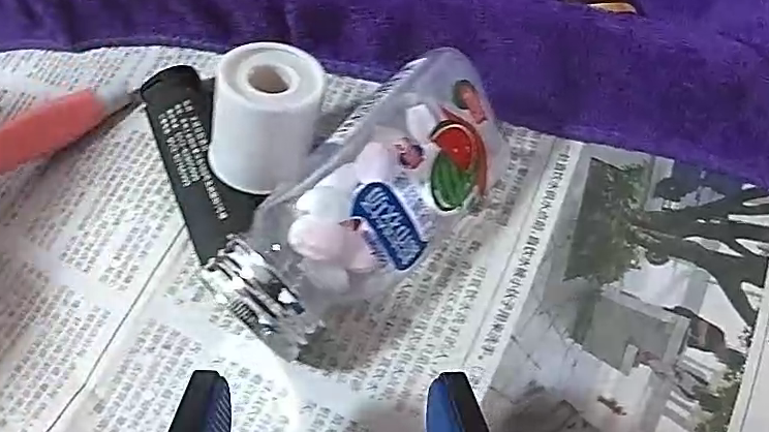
When the white tape roll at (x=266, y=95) is dragged toward the photo's centre, which side of it trails, right or left? left
Suppose the white tape roll and a cup placed at the exact middle of the image trade positions. Which way does the white tape roll travel, left or right? right
